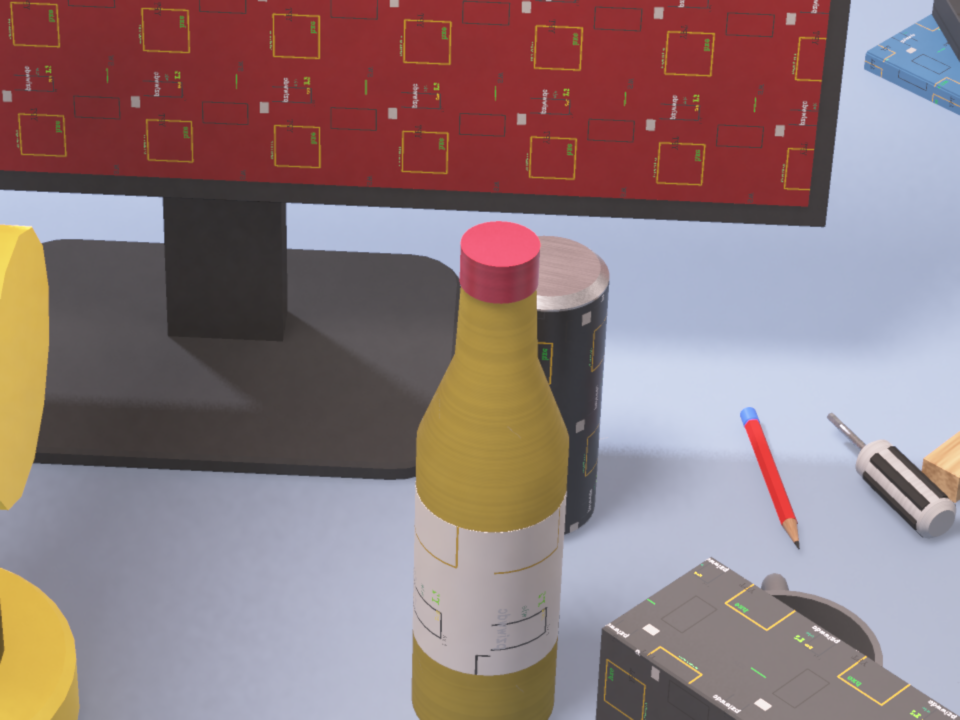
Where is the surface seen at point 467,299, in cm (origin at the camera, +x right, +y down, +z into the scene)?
(-0.5, -2.3, 118.9)

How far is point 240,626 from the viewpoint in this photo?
135.3 centimetres

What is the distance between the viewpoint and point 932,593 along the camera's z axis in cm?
138.3

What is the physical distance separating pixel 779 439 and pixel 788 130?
5.97 inches

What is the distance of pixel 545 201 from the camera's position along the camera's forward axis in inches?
56.56

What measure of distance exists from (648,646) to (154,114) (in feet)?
1.481

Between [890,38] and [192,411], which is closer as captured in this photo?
[192,411]

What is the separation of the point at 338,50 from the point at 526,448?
26.0cm

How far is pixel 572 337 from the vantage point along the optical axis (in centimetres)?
133.5

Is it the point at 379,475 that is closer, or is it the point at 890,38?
the point at 379,475

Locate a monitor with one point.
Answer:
[365, 133]

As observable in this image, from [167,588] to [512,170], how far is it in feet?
0.803

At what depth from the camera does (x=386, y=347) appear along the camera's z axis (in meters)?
1.500

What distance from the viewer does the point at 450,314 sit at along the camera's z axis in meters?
1.523

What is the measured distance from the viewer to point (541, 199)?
1436 mm

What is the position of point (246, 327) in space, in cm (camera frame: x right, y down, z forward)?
(-11.1, -1.5, 149.8)

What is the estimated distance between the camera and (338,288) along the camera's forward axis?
5.045 feet

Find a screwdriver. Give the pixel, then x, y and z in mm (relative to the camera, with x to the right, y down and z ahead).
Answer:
(901,484), at (189, 56, 1412)
